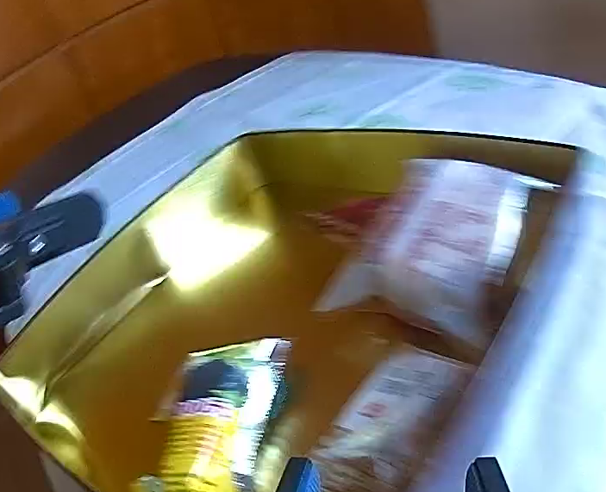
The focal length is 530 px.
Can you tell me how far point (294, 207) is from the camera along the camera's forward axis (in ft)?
1.354

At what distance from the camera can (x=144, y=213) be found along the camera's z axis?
378 mm

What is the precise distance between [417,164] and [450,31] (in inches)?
64.71

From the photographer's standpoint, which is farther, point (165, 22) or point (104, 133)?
point (165, 22)

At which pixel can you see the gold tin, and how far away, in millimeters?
[74, 366], 340 millimeters

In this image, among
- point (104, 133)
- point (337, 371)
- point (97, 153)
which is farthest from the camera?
point (104, 133)

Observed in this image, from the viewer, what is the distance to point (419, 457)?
18.1cm

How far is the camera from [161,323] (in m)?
0.347

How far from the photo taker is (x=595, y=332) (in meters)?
0.230

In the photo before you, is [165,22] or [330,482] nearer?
[330,482]

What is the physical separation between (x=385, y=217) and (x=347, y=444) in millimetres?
116

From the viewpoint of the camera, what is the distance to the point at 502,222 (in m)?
0.240

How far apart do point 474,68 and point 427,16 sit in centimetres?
134.1

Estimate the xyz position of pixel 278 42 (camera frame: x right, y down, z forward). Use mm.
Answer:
(-85, -587, 1451)

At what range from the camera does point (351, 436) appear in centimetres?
21.1

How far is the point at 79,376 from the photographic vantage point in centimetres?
33.0

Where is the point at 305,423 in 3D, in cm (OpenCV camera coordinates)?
(0.0, 8.4, 24.3)

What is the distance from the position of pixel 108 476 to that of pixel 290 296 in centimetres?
15.3
